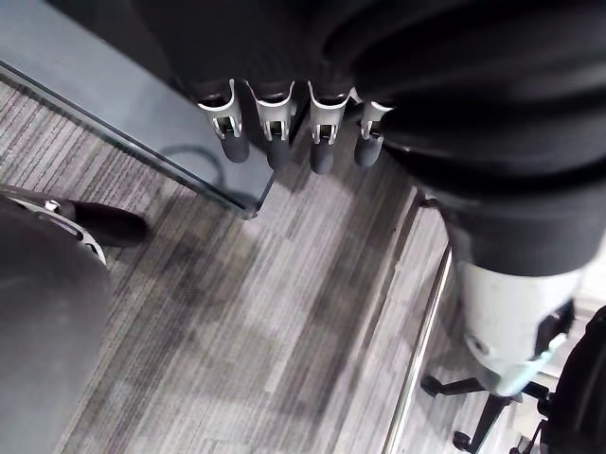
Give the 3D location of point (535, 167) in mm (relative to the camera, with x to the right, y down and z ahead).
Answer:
(43, -13, 56)

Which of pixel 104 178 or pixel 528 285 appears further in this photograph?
pixel 104 178

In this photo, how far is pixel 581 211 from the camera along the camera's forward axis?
0.06 metres

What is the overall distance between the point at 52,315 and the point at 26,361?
2.8 centimetres

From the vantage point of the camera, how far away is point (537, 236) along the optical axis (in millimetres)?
68

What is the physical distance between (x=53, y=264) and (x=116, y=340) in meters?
0.43

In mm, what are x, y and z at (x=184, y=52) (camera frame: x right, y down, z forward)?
(-33, -48, 75)

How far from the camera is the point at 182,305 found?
1.852 feet

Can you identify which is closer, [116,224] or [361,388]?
[116,224]

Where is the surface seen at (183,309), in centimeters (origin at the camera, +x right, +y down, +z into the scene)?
(-25.3, 14.5, 56.6)

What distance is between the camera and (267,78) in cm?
7.9

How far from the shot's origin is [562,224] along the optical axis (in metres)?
0.07

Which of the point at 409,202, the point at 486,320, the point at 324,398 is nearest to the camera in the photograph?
the point at 486,320

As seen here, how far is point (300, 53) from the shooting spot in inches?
2.71

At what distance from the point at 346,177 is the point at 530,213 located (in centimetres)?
70.1

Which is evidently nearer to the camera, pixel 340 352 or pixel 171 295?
pixel 171 295

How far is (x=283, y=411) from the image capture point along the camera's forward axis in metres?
0.67

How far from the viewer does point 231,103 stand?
124mm

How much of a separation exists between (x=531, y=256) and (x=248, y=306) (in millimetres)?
607

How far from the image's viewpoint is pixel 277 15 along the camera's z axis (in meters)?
0.06

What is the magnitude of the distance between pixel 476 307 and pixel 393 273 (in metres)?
0.76

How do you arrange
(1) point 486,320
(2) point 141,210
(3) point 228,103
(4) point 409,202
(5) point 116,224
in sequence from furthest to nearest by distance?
(4) point 409,202
(2) point 141,210
(5) point 116,224
(3) point 228,103
(1) point 486,320

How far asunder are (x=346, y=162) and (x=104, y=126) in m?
0.52
